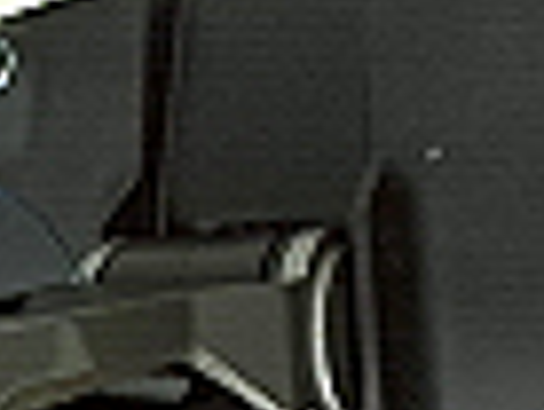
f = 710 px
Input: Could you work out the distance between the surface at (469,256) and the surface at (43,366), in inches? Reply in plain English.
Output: The surface at (469,256) and the surface at (43,366) are 10.9 inches apart.
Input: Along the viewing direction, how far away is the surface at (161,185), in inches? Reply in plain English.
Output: The z-distance from the camera to the surface at (161,185) is 23.0 inches.
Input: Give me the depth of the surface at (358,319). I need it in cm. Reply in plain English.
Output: Relative to the camera, the surface at (358,319) sits at a depth of 42.2 centimetres.
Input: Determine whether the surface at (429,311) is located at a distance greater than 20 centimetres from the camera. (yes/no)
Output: yes
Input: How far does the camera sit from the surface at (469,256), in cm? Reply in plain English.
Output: Along the camera's viewing axis, the surface at (469,256) is 43.9 centimetres out.
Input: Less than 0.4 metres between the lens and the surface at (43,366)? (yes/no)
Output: yes
